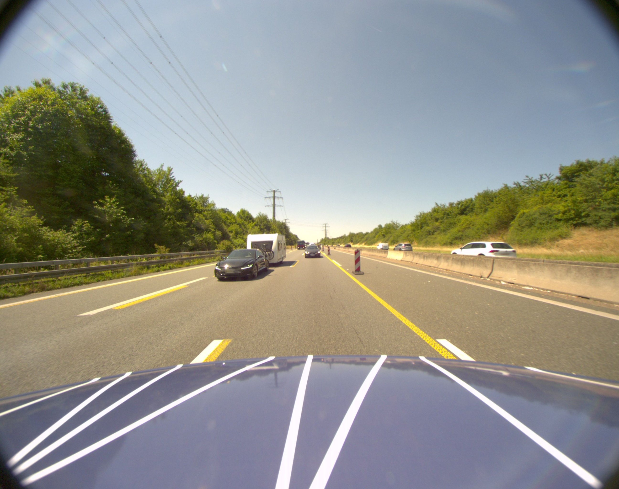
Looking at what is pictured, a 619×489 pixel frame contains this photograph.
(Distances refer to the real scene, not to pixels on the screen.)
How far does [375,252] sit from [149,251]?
955 inches

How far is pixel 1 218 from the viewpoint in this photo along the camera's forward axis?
32.7 feet

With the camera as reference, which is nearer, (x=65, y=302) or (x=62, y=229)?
(x=65, y=302)

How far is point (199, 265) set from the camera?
2023 centimetres

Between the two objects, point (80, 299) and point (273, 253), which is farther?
point (273, 253)

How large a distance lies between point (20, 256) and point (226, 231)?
26388 mm

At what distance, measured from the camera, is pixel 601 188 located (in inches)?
1025

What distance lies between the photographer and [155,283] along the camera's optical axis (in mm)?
10767

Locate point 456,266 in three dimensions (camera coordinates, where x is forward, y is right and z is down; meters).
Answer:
(10.85, 7.29, 0.96)

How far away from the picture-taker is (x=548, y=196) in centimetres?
3271

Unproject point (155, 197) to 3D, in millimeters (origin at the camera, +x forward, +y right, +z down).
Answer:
(24272, -17380, -5517)

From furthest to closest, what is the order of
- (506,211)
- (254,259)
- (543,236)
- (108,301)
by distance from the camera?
(506,211) → (543,236) → (254,259) → (108,301)

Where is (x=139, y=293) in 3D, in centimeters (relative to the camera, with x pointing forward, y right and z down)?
(830, -653, 177)

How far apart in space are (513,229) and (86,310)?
151 ft

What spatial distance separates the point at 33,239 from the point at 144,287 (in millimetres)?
9845

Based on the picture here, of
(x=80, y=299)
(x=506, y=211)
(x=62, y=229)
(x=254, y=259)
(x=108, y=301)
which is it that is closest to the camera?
(x=108, y=301)

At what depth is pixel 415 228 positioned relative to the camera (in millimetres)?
64736

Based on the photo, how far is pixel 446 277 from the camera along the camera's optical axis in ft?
32.2

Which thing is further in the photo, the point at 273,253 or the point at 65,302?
the point at 273,253

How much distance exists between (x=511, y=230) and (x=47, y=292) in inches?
1962

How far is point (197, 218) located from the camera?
30.1 metres

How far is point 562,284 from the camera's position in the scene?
5964 mm

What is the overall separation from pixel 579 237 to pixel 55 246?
155ft
